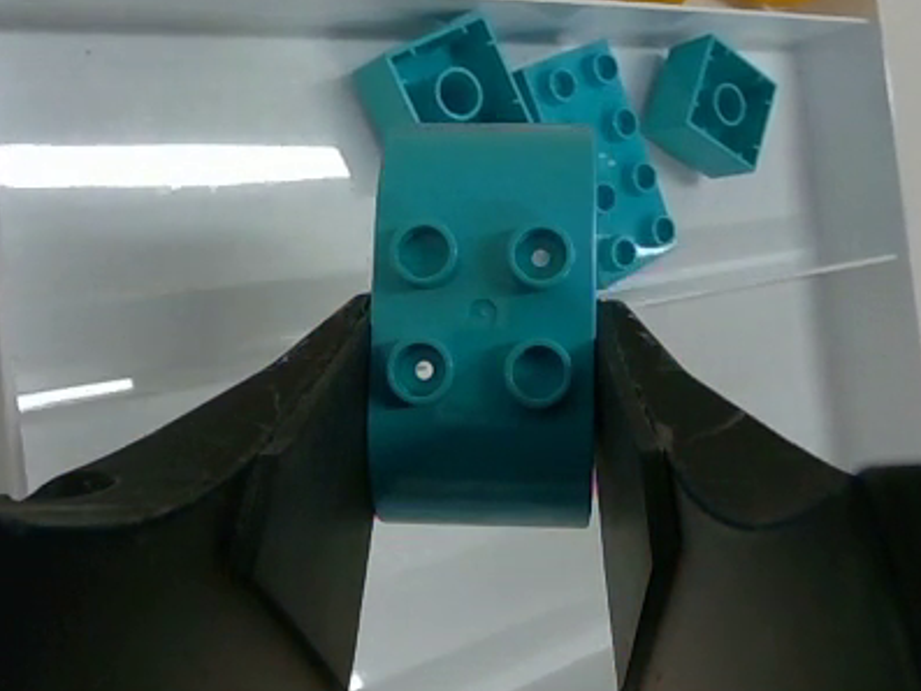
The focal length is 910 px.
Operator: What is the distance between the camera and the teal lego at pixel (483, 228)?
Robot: 13.0cm
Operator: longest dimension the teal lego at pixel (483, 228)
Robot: 5.7cm
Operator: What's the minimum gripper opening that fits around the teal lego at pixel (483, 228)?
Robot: 3.2cm
